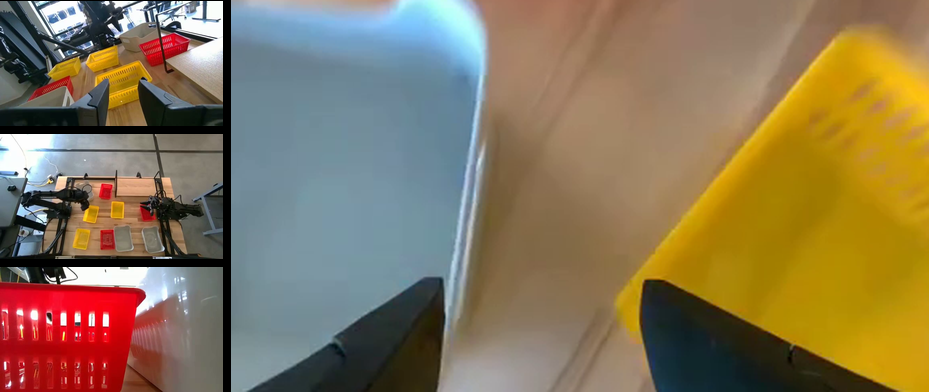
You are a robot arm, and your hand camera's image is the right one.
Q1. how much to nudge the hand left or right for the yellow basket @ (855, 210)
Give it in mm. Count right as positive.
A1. 128

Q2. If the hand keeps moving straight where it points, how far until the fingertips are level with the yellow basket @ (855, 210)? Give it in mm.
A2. 95

